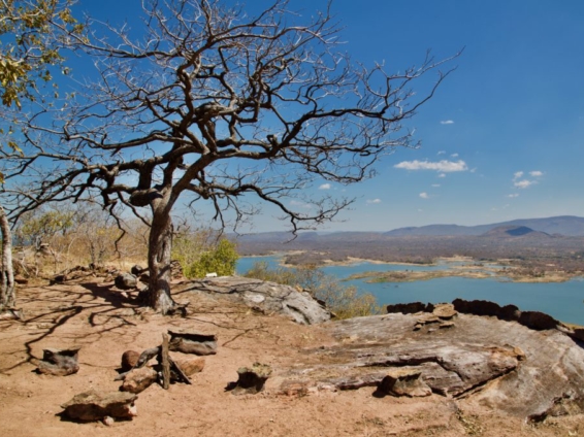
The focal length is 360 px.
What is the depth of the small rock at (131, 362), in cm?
518.8
